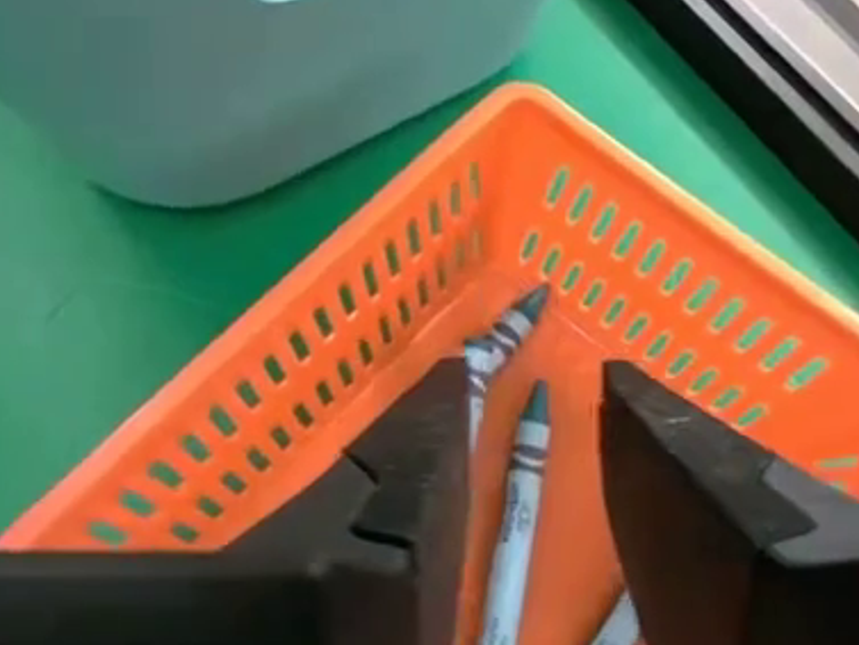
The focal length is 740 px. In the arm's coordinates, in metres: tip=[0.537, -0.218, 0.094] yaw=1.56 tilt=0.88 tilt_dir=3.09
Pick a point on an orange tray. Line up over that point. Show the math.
Orange tray: pixel (525, 203)
Going straight down, the gripper lands at: (510, 512)
Gap right in the picture ≈ 0.003 m
Gap up in the picture ≈ 0.070 m
Picture right, in the arm's axes = (cos(yaw), sin(yaw)) = (cos(1.56), sin(1.56)) = (0.011, 1.000)
Picture up, in the arm's axes = (-sin(yaw), cos(yaw)) = (-1.000, 0.011)
Move = gap right * picture right + gap up * picture up = 0.003 * (0.011, 1.000) + 0.070 * (-1.000, 0.011) = (-0.070, 0.004) m
Target = tip + move = (0.537, -0.218) + (-0.070, 0.004) = (0.467, -0.214) m
Distance to move = sqrt((-0.070)^2 + 0.004^2) = 0.070 m
Lined up already (within 0.02 m)? 0.070 >= 0.02, so no
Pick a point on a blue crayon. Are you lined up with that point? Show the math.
Blue crayon: pixel (532, 441)
Going straight down, the gripper lands at: (510, 512)
Gap right in the picture ≈ 0.006 m
Gap up in the picture ≈ 0.016 m
Picture right, in the arm's axes = (cos(yaw), sin(yaw)) = (cos(1.56), sin(1.56)) = (0.011, 1.000)
Picture up, in the arm's axes = (-sin(yaw), cos(yaw)) = (-1.000, 0.011)
Move = gap right * picture right + gap up * picture up = 0.006 * (0.011, 1.000) + 0.016 * (-1.000, 0.011) = (-0.016, 0.006) m
Target = tip + move = (0.537, -0.218) + (-0.016, 0.006) = (0.521, -0.212) m
Distance to move = sqrt((-0.016)^2 + 0.006^2) = 0.017 m
Lined up (within 0.02 m)? 0.017 < 0.02, so yes
